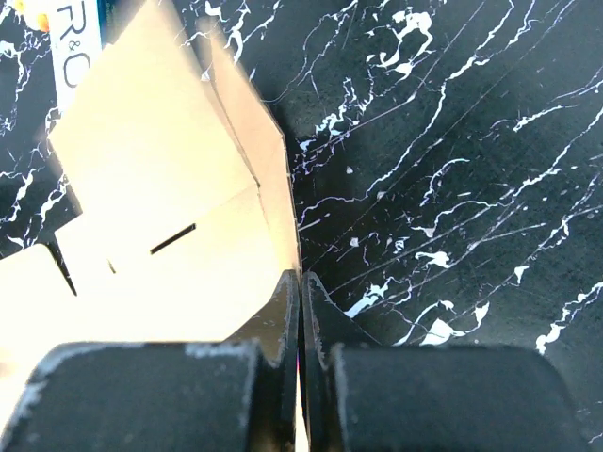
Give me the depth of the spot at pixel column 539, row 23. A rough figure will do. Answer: 21 cm
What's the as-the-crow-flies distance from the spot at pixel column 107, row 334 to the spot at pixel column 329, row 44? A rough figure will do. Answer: 28 cm
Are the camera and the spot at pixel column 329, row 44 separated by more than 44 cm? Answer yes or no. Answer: no
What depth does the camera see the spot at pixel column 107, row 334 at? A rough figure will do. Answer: 30 cm
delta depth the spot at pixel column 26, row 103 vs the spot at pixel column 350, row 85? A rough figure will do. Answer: 9 cm
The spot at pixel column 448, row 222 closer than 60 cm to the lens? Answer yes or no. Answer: yes
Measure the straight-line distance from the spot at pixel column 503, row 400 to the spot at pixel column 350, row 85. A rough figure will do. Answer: 25 cm
